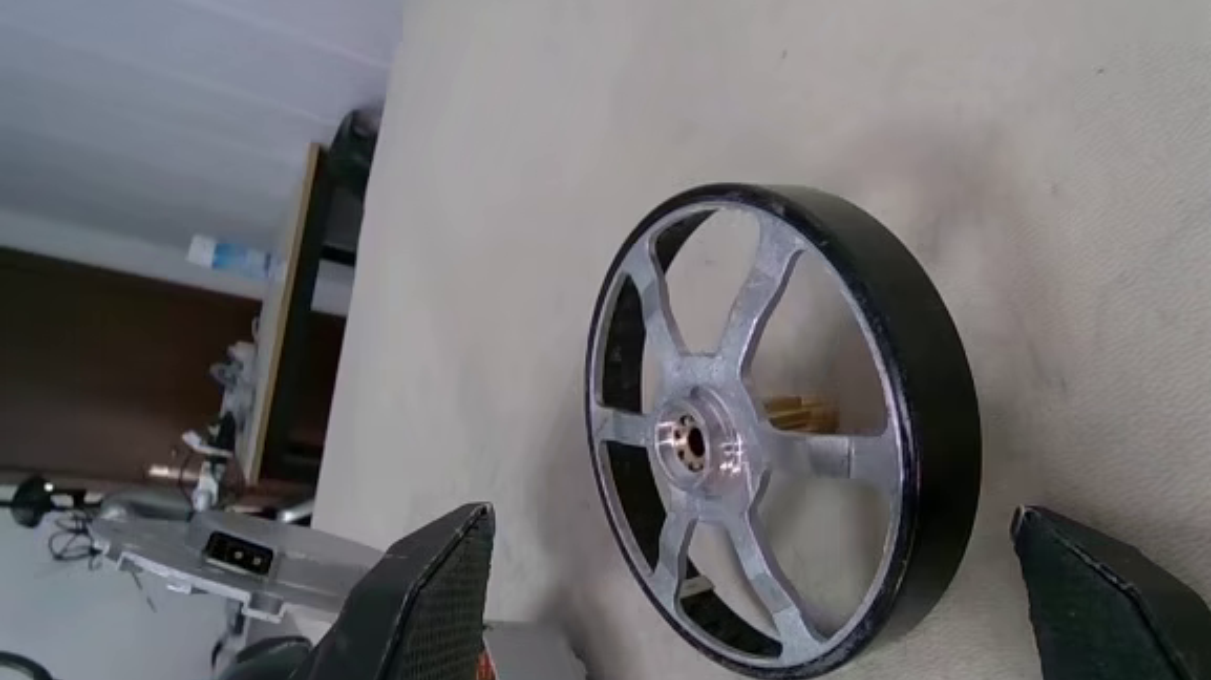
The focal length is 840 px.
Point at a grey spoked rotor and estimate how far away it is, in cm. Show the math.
Pixel: (678, 464)
Opposite edges: (782, 187), (782, 678)
Apparent span = 678 - 187 = 491 px
Actual span ≈ 7.1 cm
Depth = focal length · actual span / apparent span = 840 · 7.1 / 491 = 12.1 cm
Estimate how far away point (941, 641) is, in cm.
12.0
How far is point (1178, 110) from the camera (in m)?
0.10
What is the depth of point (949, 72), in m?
0.14
